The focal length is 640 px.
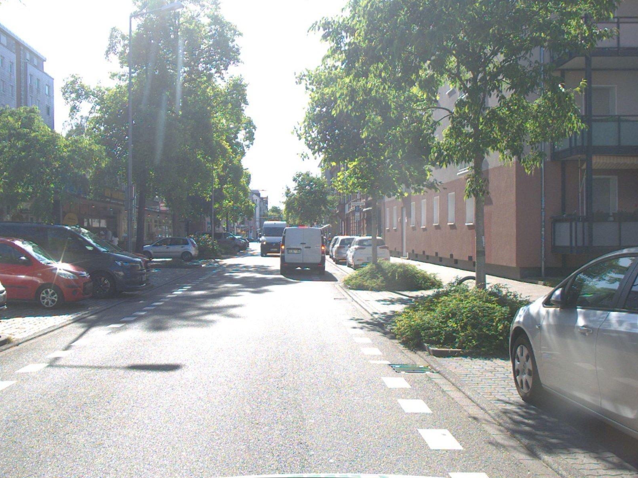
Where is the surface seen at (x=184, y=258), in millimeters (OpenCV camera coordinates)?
(-8386, 1153, 39803)

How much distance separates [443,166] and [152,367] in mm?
4679

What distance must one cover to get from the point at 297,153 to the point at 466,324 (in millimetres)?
10074

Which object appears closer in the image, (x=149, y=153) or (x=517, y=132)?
(x=517, y=132)

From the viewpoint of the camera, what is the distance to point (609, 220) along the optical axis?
19.2 meters

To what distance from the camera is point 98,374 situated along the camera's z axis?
7.29 metres

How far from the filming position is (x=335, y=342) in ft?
31.5

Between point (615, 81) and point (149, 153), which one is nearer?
point (615, 81)

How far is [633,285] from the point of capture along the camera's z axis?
4616 millimetres

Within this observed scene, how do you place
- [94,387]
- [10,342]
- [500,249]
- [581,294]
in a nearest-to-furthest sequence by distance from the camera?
[581,294], [94,387], [10,342], [500,249]

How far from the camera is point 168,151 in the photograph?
3005cm

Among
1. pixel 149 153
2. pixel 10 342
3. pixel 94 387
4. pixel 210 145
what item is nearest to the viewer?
pixel 94 387

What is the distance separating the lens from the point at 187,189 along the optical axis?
4528 centimetres

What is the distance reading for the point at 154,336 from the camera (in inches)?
401

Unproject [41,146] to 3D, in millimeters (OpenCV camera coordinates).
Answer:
(-8781, -2792, 20158)

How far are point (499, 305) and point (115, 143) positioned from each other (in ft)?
84.7

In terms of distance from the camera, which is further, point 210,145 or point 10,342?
point 210,145

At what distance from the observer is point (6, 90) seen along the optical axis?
7746 cm

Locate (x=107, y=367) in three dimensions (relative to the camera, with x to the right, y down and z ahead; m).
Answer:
(-2.56, 1.49, 7.75)

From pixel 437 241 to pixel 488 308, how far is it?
74.2ft

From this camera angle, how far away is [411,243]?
3791 centimetres

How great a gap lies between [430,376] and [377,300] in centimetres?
878

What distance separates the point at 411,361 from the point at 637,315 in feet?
13.3
